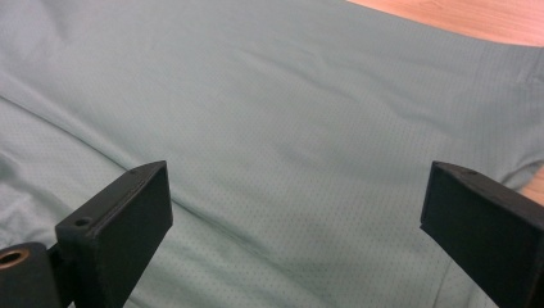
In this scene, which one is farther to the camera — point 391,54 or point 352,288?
point 391,54

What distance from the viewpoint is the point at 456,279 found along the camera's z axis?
142mm

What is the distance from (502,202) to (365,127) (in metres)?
0.128

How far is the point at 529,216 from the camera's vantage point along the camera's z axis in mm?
61

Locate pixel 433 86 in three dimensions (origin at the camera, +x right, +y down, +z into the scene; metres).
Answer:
(0.124, -0.052, 0.211)

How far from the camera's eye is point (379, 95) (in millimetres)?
207

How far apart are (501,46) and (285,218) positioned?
239 mm

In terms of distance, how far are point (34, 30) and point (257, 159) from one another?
0.843 ft

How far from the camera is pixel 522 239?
0.199 ft

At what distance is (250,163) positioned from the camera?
7.05 inches

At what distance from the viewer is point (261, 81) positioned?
217 millimetres

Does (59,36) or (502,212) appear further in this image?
(59,36)

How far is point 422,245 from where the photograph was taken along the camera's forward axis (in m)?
0.150

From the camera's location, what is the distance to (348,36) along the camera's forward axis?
0.795 feet

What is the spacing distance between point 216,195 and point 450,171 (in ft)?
0.406

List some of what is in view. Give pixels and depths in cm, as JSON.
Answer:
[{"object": "garment", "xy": [270, 128], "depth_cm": 19.3}]

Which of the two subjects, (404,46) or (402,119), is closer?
(402,119)

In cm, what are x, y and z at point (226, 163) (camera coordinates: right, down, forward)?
(-2.9, 0.6, 18.0)
